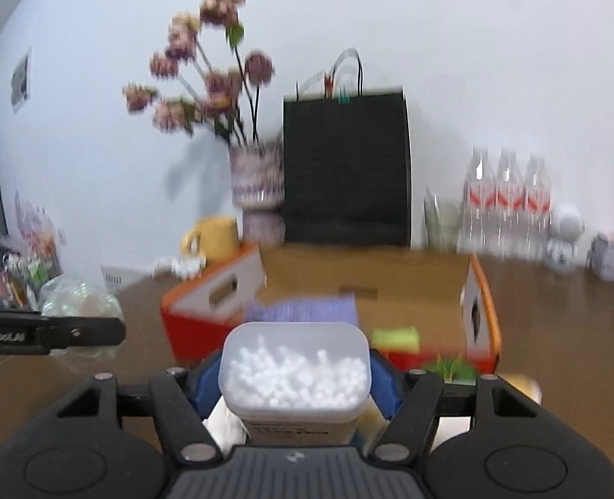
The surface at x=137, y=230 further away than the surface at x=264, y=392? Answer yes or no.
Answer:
yes
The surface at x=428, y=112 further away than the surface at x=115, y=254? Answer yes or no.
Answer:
no
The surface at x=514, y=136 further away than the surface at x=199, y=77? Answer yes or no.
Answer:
no
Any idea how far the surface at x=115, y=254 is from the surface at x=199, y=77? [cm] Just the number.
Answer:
79.2
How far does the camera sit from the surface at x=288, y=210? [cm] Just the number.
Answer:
68.9
